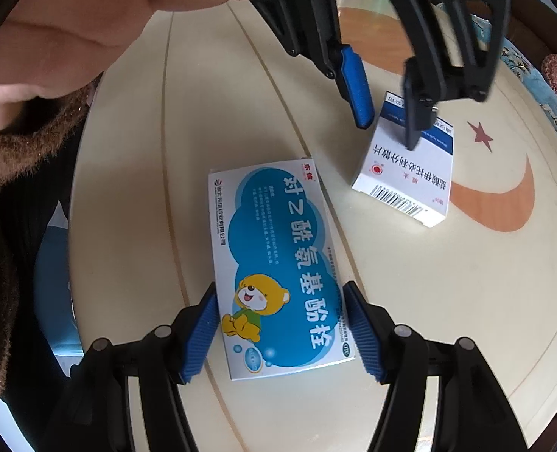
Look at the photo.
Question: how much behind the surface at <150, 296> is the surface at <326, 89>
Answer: 40 mm

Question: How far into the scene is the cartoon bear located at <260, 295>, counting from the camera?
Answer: 98 mm

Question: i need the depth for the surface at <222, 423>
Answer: 103 mm

